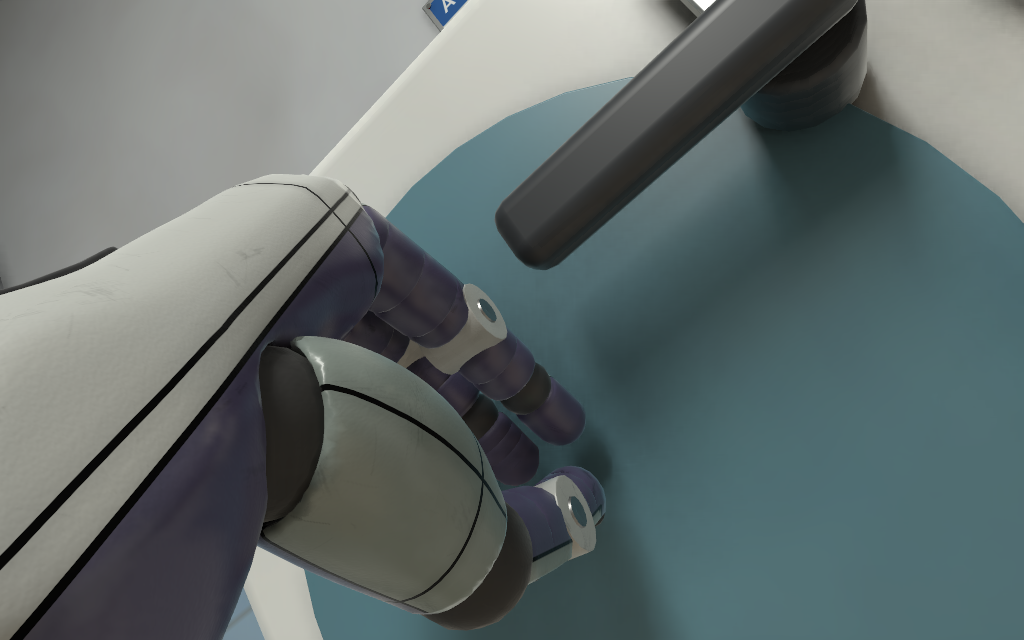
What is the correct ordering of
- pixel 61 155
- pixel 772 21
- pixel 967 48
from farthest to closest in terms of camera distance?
pixel 61 155, pixel 967 48, pixel 772 21

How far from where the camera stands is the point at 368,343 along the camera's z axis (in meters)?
0.159

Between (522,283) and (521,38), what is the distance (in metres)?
0.082

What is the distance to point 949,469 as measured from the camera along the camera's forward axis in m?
0.150

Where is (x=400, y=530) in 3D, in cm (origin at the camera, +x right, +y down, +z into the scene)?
(-1.4, 2.7, 8.8)

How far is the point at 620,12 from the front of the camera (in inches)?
8.09

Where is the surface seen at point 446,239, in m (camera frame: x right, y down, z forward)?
(-0.021, -0.026, 0.219)

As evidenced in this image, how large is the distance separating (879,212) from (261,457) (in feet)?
0.495

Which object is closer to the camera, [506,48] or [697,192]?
[697,192]

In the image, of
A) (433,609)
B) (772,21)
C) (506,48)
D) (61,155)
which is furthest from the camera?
(61,155)

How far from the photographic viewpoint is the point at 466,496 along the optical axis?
0.313 feet

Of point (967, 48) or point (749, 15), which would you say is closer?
point (749, 15)

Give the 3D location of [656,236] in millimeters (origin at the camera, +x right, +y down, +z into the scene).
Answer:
(40, -23, 187)

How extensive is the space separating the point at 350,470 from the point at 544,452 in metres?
0.118

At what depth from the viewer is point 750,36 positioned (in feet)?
0.458

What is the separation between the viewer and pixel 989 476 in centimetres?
14.7

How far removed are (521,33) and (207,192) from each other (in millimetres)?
1031

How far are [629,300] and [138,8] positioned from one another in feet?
4.640

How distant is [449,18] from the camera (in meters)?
0.915

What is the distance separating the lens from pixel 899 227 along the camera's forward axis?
0.160 m

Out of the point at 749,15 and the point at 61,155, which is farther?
the point at 61,155

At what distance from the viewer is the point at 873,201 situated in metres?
0.163

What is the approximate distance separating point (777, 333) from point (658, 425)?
3.9 cm
